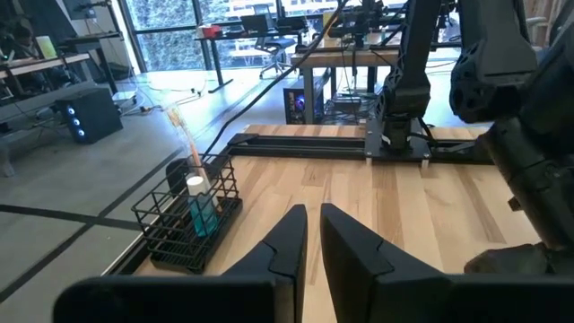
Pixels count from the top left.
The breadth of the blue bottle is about 3.1 cm.
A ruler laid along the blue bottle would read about 8.7 cm.
